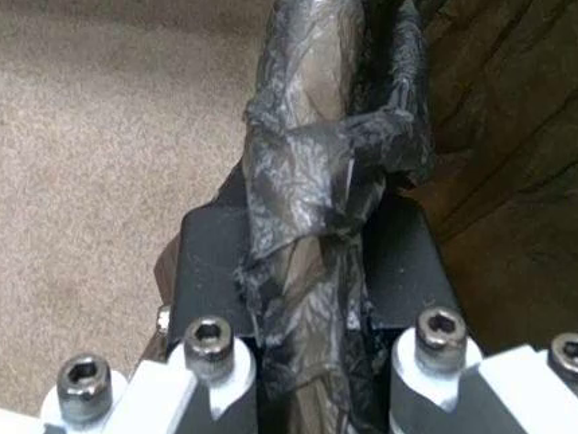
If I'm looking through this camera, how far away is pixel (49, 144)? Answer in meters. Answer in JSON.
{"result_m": 0.660}
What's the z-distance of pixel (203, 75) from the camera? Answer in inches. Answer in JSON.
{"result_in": 27.1}
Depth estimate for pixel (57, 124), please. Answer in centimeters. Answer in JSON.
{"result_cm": 67.0}
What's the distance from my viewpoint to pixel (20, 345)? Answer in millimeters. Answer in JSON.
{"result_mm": 565}
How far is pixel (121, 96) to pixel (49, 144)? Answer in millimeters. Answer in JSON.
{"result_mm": 84}
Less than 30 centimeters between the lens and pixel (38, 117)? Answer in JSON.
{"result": false}
